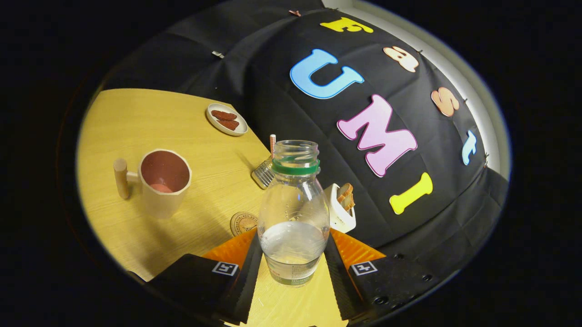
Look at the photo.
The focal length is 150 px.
From where the picture was taken, the white holder at (338, 208) is about 14 inches away.
From the viewpoint of this photo, the round coaster at (242, 223) is 12 inches away.
Out of the spot at (278, 245) and the spot at (407, 135), closest to the camera is the spot at (278, 245).
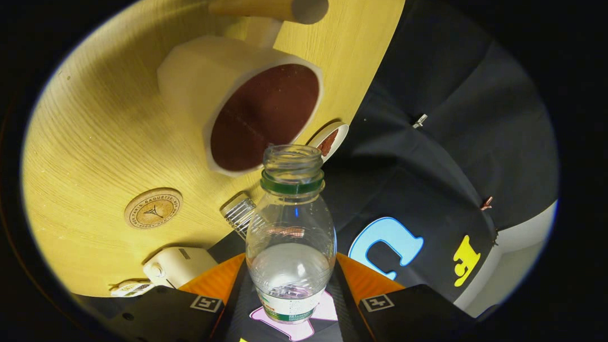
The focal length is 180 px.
From where the picture was taken, the bottle at (290, 233) is about 4 inches away.
From the viewpoint of this photo, the spot at (392, 118) is 33 inches away.
Out of the spot at (384, 302) and the spot at (385, 254), closest to the camera is the spot at (384, 302).
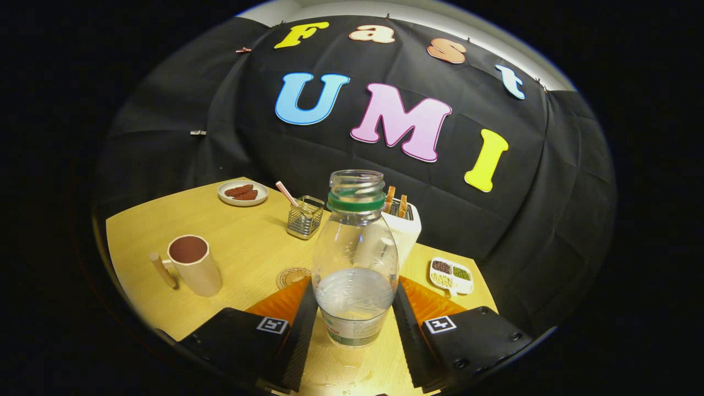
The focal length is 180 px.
From where the picture was taken, the pale wood worktop at (242, 242) is about 14 inches away.
From the viewpoint of this photo, the uncapped bottle at (356, 258) is 4 inches away.
Out of the spot at (267, 236) and the spot at (483, 248), closest to the camera is the spot at (267, 236).
